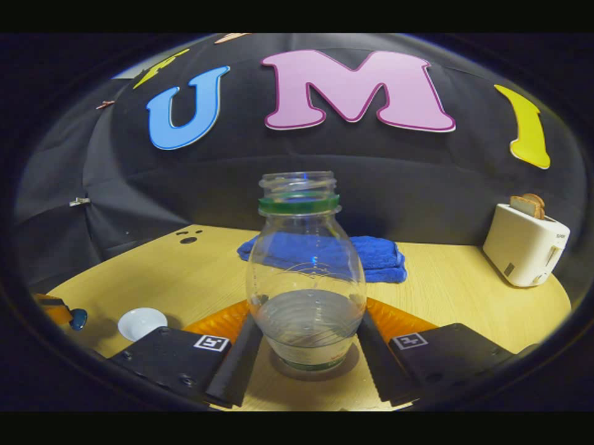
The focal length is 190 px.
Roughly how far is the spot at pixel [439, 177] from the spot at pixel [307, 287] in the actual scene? 36.8cm
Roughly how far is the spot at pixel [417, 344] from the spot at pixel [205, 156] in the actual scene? 53.1cm
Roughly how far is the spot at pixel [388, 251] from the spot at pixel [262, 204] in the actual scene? 30.3cm
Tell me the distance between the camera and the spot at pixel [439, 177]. 27.8cm
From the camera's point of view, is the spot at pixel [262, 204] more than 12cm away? No
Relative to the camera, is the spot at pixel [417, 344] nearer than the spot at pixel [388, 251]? Yes
